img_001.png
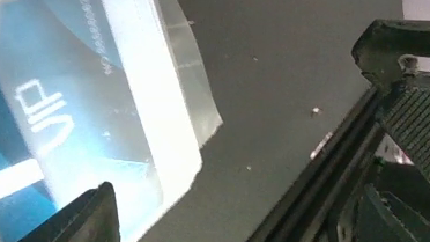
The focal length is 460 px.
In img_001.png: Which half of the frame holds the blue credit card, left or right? left
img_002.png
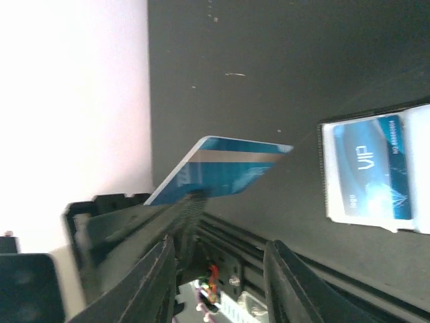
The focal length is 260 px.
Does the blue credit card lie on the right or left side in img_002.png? right
